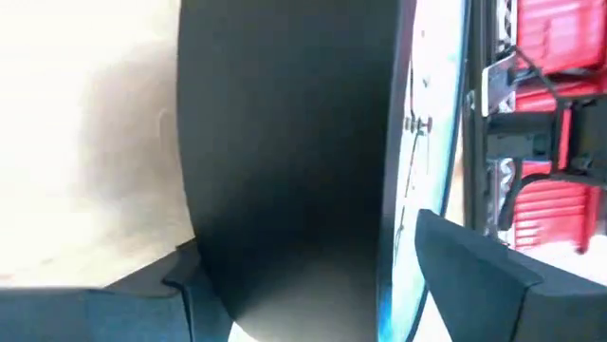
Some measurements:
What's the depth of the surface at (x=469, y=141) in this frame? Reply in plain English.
It's 0.372m away.

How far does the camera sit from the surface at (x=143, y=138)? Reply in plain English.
0.111m from the camera.

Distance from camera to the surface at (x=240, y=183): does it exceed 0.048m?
yep

